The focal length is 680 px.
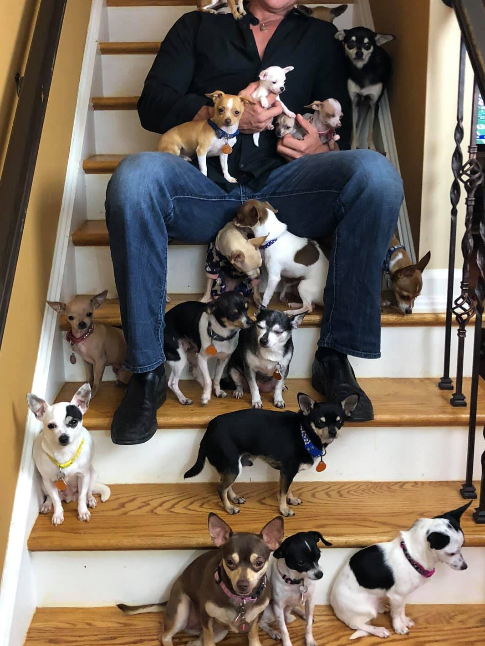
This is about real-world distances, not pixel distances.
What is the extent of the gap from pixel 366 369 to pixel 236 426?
53cm

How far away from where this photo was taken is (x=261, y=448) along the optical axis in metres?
1.62

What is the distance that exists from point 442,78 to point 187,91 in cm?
81

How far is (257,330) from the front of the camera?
176 cm

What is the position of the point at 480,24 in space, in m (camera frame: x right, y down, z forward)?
(0.56, -0.71, 1.59)

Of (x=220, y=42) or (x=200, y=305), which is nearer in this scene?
(x=200, y=305)

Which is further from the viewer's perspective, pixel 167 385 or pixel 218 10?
pixel 218 10

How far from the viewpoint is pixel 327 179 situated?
186 cm

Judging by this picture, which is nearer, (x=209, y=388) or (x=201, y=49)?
(x=209, y=388)

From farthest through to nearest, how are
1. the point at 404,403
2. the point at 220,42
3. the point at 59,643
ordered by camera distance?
the point at 220,42
the point at 404,403
the point at 59,643

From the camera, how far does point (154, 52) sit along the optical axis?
2.53 meters

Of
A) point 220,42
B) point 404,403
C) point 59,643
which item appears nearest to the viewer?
point 59,643

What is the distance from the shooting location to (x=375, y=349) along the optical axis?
1.78 meters

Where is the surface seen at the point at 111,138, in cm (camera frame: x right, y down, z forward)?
(-49, -68, 248)

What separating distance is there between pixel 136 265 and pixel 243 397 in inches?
19.7

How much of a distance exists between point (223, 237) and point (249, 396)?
1.48ft

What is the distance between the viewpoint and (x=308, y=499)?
1.74 meters

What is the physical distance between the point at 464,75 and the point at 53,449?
4.73 feet

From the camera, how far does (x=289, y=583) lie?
149cm

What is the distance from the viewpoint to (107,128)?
8.09 feet

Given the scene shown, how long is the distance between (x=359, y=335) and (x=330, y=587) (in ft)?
2.02

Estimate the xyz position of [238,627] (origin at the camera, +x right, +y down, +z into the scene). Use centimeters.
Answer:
(-1, 63, 144)

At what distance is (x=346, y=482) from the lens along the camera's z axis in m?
1.81
